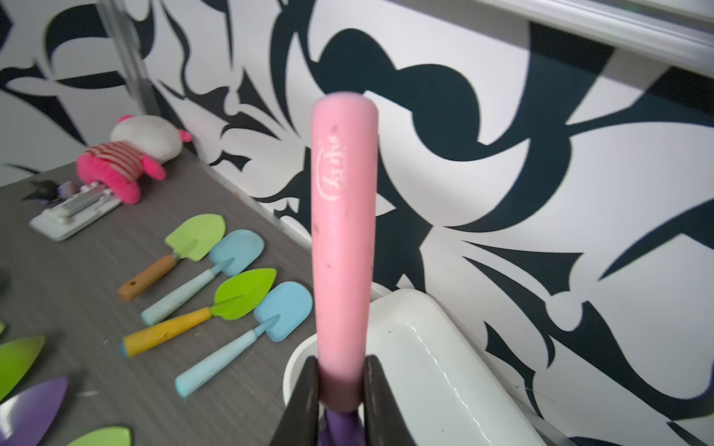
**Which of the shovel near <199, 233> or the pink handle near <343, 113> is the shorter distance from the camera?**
the pink handle

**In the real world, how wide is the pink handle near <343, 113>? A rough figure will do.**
2 cm

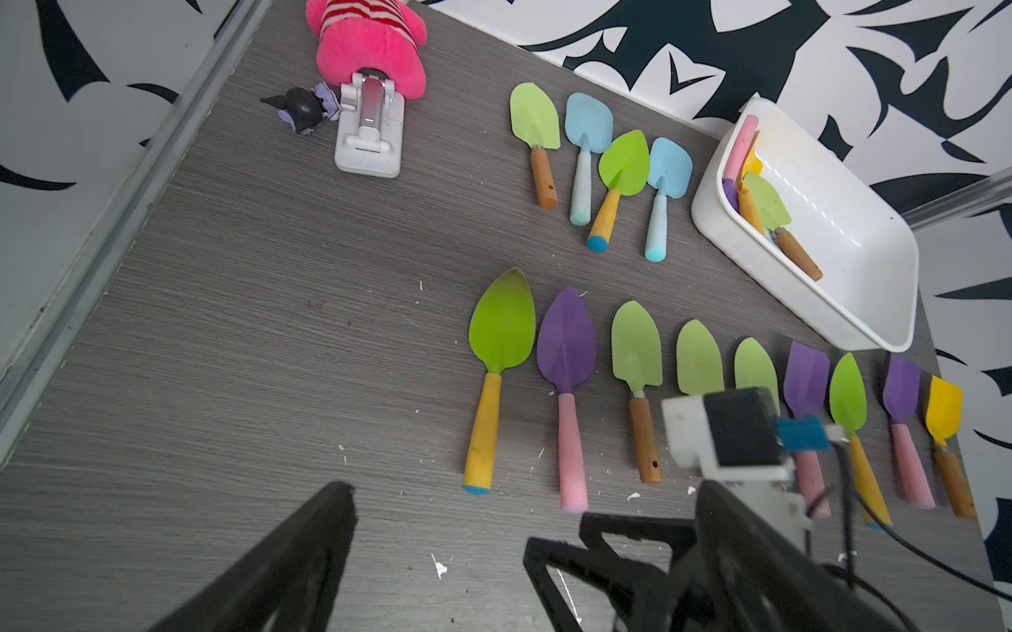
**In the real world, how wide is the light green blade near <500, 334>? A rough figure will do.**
7 cm

